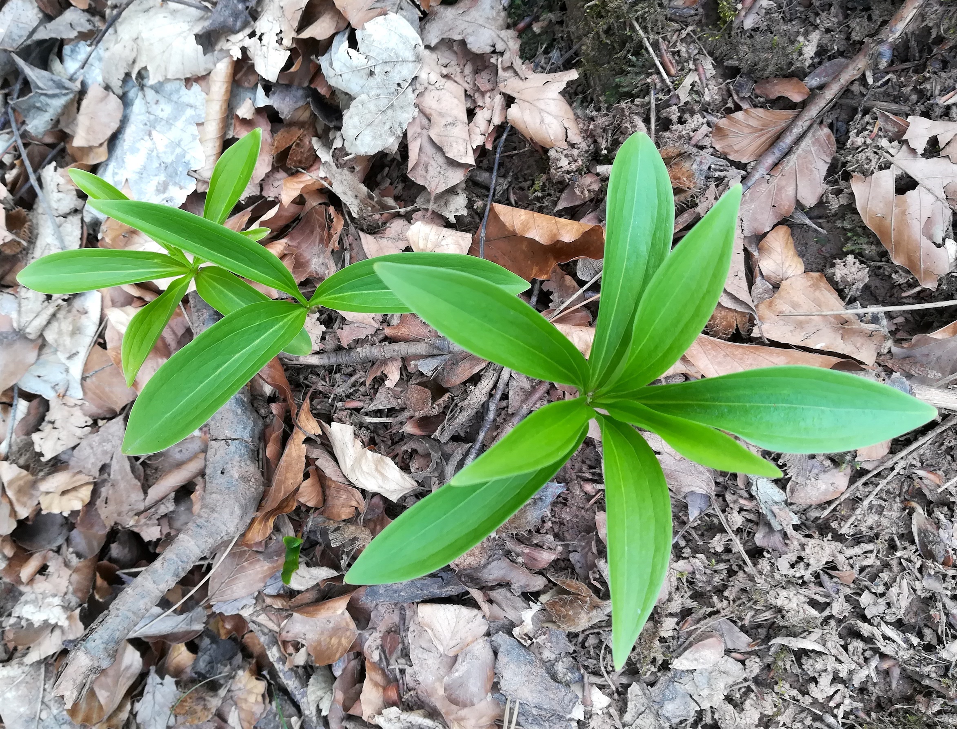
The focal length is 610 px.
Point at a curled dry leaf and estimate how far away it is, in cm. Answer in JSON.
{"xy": [747, 357], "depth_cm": 30.4}
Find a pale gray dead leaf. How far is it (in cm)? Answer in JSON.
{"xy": [375, 81], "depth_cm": 35.3}
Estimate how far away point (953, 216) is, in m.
0.289
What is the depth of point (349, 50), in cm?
35.2
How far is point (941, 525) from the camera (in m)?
0.292
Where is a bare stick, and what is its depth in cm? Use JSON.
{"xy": [192, 540], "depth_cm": 33.6}
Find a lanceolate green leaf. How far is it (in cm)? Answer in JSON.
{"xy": [795, 409], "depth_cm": 21.0}
